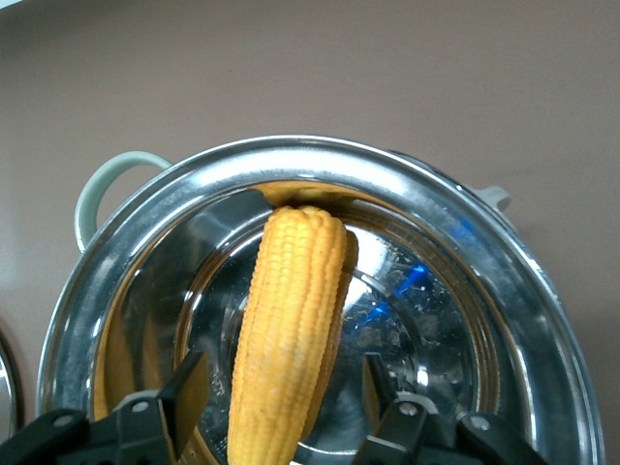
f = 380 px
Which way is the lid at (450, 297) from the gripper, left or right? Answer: From what I can see, right.
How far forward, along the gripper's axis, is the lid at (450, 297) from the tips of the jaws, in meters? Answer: Approx. 0.04 meters.
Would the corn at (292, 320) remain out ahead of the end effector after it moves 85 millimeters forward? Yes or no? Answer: No.
